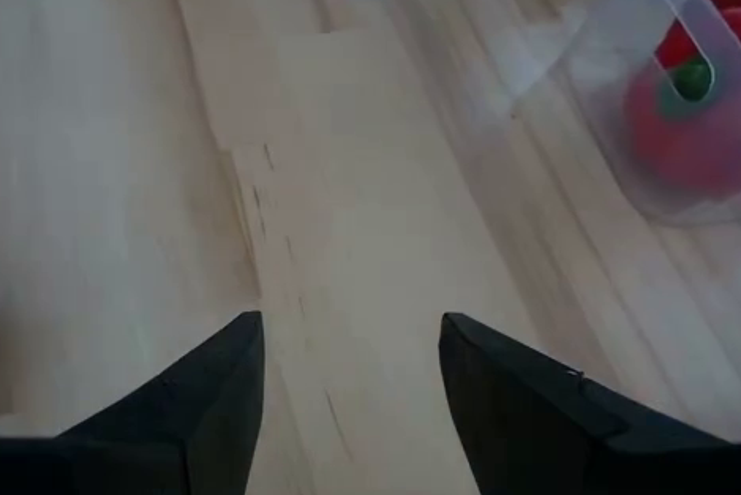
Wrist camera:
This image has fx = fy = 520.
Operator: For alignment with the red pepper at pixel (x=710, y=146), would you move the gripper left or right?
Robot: right
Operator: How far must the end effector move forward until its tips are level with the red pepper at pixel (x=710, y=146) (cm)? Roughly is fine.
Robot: 13 centimeters
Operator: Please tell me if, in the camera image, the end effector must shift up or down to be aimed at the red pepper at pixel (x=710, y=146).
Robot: up
